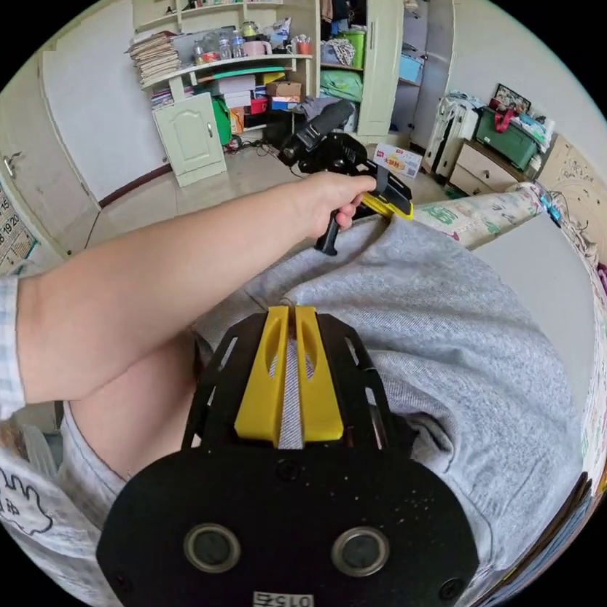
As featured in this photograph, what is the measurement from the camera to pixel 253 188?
1.32m

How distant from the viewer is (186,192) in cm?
134.9

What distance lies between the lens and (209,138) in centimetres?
120.2

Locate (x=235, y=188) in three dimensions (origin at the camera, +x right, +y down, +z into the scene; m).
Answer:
(-0.481, -0.844, 1.328)

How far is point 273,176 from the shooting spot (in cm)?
140.0

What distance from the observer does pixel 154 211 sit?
1.25m

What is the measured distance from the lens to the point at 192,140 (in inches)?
45.14

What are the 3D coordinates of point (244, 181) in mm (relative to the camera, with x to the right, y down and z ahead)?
(-431, -923, 1372)

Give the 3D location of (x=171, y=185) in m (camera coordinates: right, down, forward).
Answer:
(-1.161, -1.081, 1.454)

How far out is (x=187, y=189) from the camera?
1.38 m

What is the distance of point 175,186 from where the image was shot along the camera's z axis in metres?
1.44

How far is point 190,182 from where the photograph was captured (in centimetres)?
142.5
